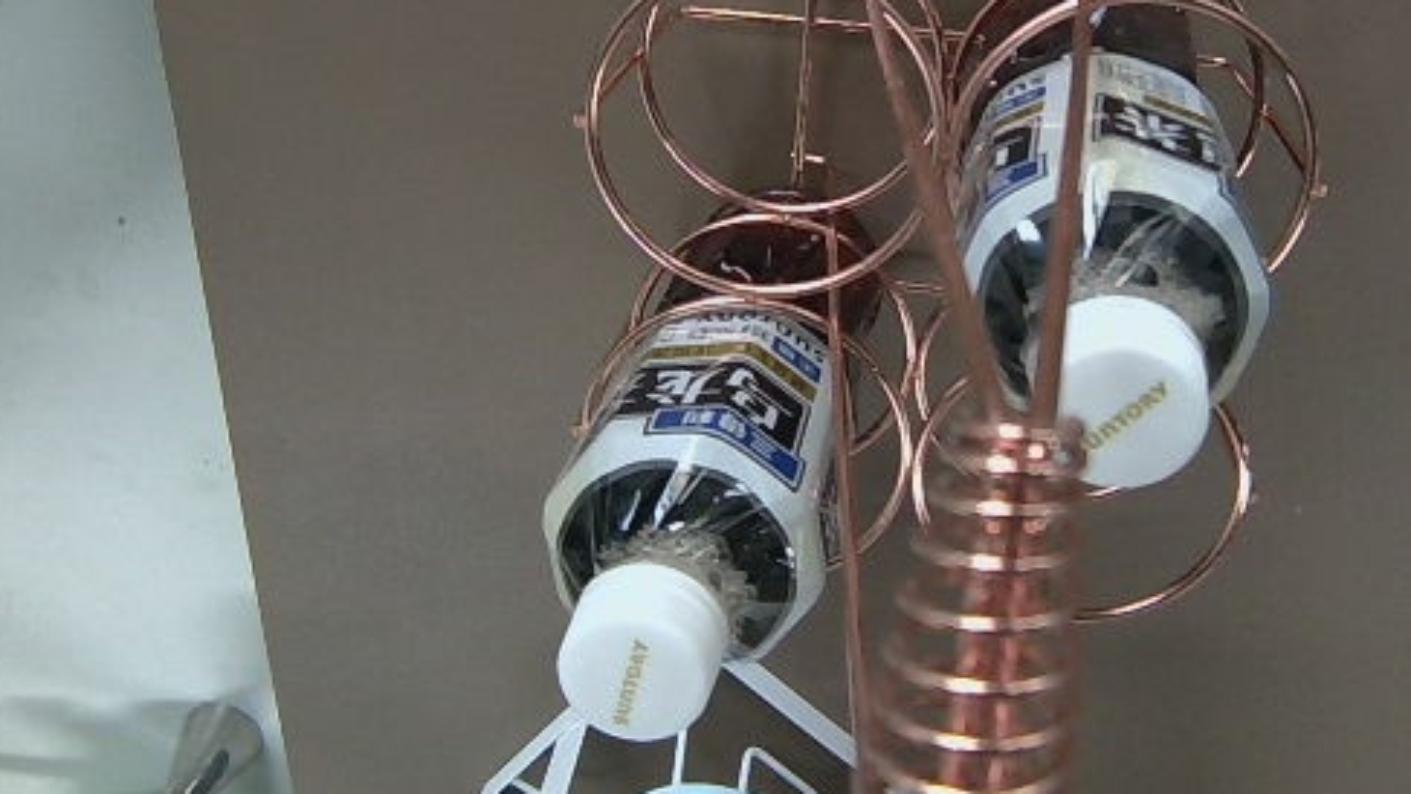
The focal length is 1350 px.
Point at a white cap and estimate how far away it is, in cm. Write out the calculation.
Location: (647, 633)
Edges: (612, 735), (672, 569)
Size in the image = √((672 − 612)² + (735 − 569)²) = 177 px
Real size ≈ 3.8 cm
Depth = focal length × real size ÷ size in the image = 1350 × 3.8 ÷ 177 = 29.0 cm
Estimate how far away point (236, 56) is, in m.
0.454
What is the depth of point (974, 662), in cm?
20.4
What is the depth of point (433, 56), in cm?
45.1
